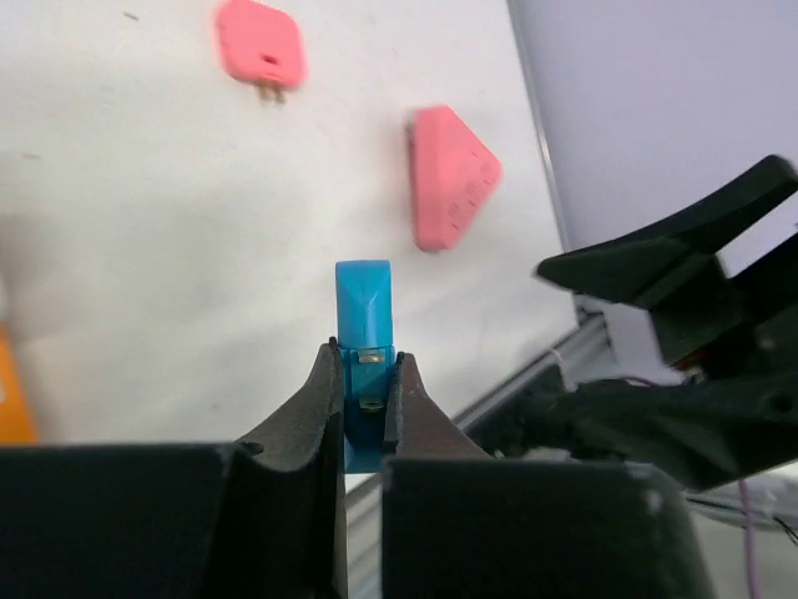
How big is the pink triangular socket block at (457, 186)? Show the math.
Actual span: about 12.2 cm
Endpoints: (455, 113), (459, 239)
Apparent span = sqrt((459 - 455)^2 + (239 - 113)^2) = 126 px
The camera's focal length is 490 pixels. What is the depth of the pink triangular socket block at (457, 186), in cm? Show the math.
Distance from the camera = focal length * actual span / apparent span = 490 * 12.2 / 126 = 47.4 cm
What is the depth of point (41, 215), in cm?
26.7
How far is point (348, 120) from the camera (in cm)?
43.6
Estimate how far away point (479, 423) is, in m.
0.51
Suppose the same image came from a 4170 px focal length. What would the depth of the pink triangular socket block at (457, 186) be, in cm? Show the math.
Distance from the camera = focal length * actual span / apparent span = 4170 * 12.2 / 126 = 403.8 cm
